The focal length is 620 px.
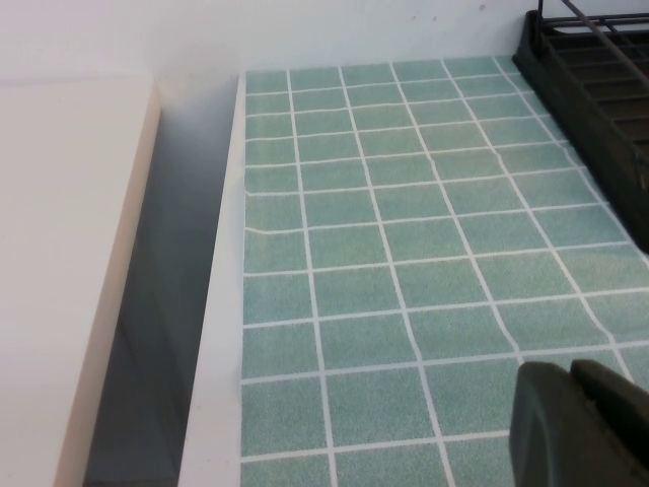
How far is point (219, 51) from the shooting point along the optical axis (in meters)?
0.574

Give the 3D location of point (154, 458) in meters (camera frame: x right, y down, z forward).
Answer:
(-0.254, 0.307, 0.915)

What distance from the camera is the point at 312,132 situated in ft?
1.672

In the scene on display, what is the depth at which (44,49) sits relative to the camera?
559 millimetres

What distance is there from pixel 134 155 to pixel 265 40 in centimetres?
17.5

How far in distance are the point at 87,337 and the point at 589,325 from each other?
0.273m

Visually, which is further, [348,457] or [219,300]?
[219,300]

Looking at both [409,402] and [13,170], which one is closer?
[409,402]

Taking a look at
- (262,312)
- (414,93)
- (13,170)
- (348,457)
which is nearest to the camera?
(348,457)

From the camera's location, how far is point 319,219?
419 mm

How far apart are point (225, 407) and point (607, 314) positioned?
213 mm

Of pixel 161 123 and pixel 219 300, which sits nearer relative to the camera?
pixel 219 300

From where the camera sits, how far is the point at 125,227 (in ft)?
1.403

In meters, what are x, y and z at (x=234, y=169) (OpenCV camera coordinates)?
(-0.071, -0.061, 0.473)

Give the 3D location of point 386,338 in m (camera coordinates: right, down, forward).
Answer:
(0.033, 0.048, 0.335)

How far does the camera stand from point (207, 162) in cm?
64.0

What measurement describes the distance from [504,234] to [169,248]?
42.1 centimetres

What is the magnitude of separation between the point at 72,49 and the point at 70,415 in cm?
38.4

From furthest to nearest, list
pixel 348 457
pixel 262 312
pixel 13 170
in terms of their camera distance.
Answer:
pixel 13 170 > pixel 262 312 > pixel 348 457

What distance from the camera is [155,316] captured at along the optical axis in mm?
762

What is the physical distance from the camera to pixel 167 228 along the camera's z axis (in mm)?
685

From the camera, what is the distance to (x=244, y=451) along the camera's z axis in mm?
281

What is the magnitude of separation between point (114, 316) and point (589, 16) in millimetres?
504
